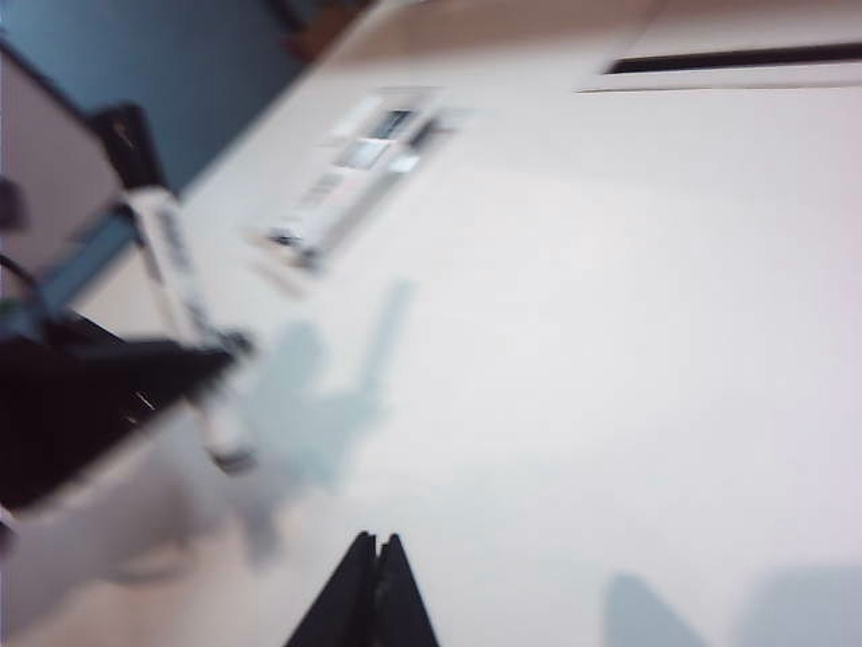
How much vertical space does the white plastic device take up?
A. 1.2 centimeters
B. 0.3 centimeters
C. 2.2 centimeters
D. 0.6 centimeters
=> C.
